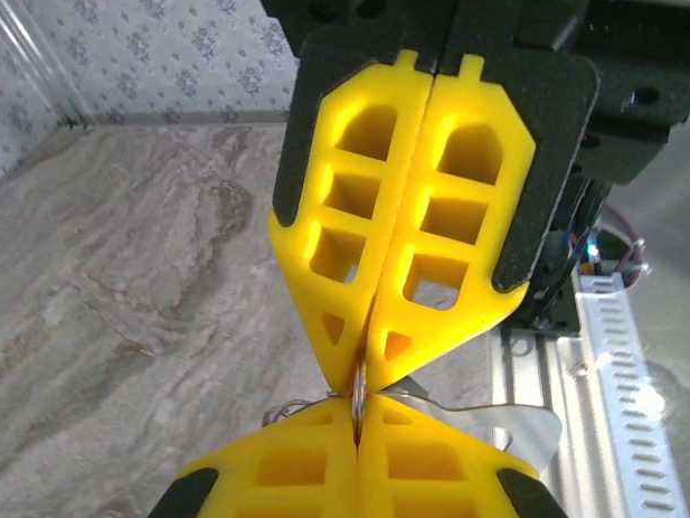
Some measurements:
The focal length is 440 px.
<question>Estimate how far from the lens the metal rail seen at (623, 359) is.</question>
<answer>37.6 cm</answer>
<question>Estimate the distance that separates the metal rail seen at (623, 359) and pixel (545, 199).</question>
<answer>38.1 cm</answer>
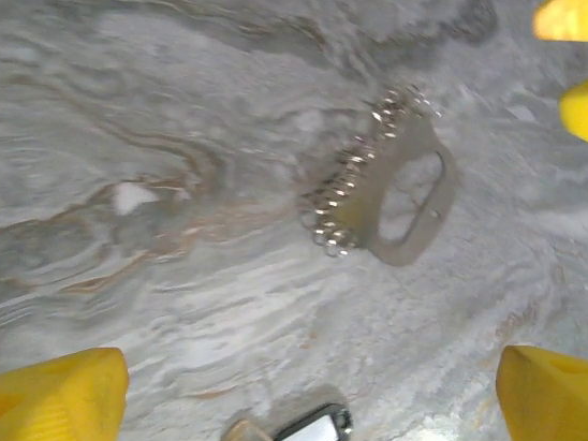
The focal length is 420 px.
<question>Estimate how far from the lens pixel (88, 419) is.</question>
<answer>8.1 cm</answer>
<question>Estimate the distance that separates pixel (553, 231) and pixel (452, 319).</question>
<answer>14.6 cm</answer>
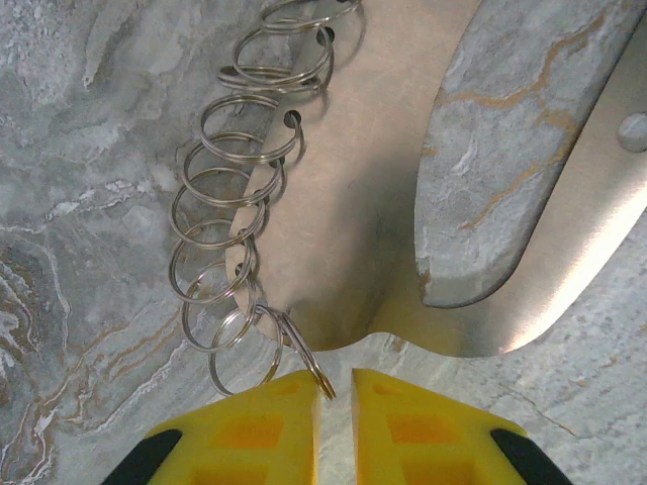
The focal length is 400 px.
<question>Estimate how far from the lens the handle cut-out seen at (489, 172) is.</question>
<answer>8.9 cm</answer>
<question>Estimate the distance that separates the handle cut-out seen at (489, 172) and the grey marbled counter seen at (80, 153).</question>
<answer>10.7 cm</answer>
